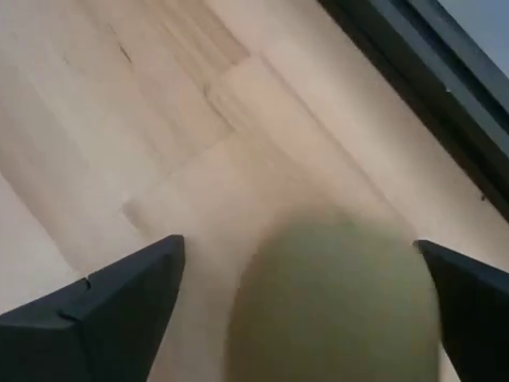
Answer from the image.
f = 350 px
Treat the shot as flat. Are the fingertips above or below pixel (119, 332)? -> above
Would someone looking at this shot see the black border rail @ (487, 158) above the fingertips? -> yes
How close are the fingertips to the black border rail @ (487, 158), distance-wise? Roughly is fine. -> 7 centimeters
